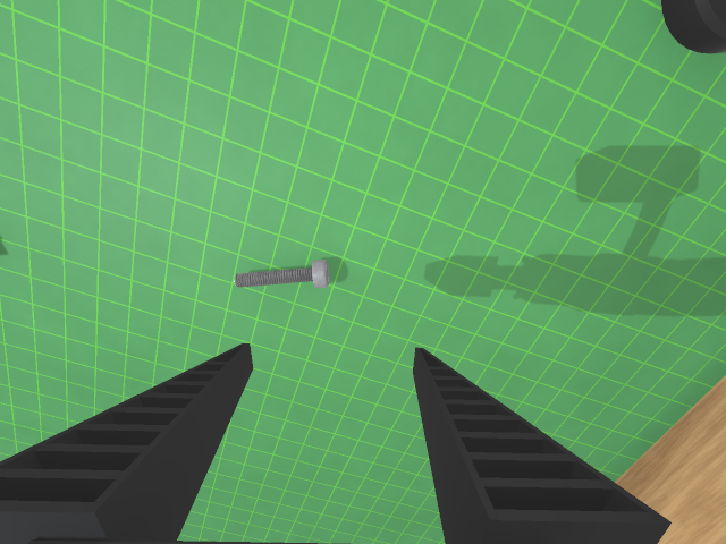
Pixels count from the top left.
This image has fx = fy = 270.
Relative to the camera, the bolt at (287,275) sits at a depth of 21.3 cm.
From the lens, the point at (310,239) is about 22.0 cm away.
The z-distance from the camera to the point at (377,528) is 35.2 cm.
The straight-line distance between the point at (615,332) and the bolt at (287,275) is 29.8 cm.
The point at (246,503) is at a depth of 33.7 cm.
